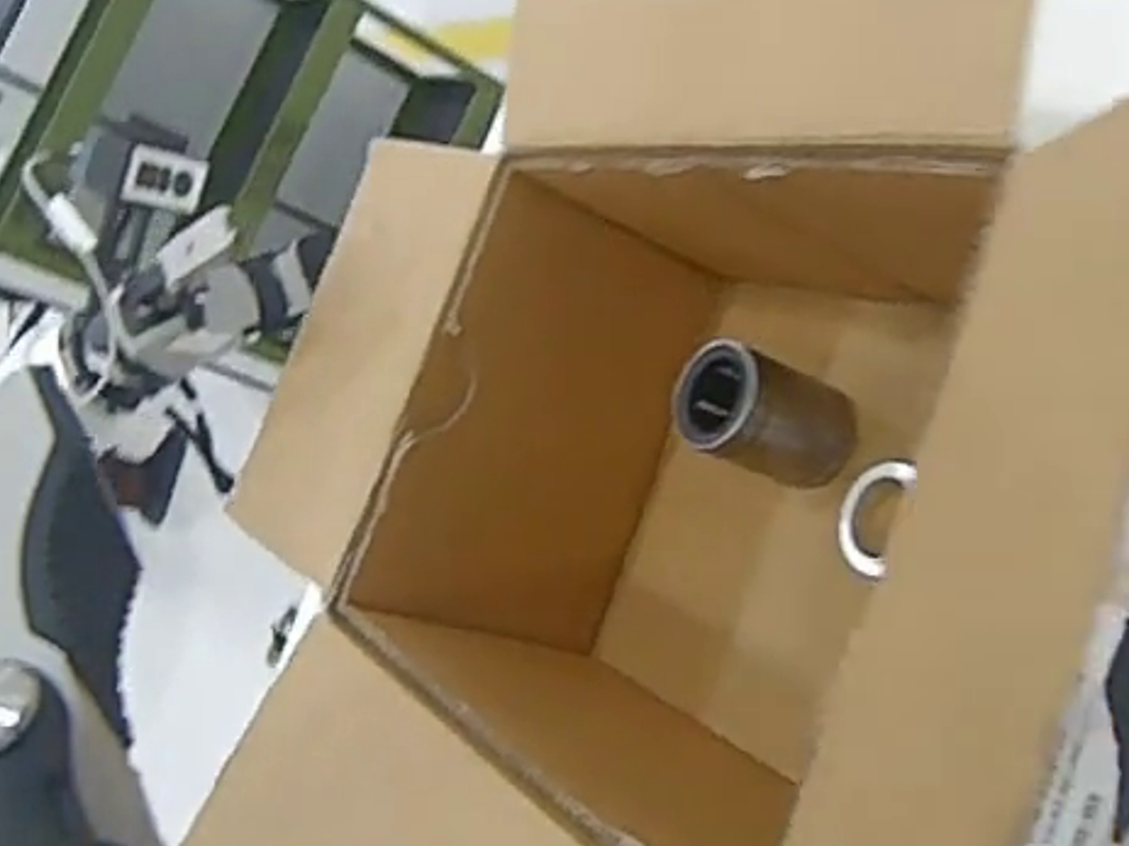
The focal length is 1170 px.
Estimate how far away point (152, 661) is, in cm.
258.7
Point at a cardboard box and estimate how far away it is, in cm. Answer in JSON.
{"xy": [737, 47], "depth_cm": 41.9}
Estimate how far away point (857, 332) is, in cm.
56.7
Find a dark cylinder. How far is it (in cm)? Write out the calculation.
Pixel: (737, 405)
Endpoints: (679, 376), (850, 459)
Size in pixels = √((850 - 679)² + (459 - 376)²) = 190 px
True size ≈ 8.7 cm
Distance from the camera = focal length × true size / size in pixels = 1170 × 8.7 / 190 = 53.6 cm
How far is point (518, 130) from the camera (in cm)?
54.9
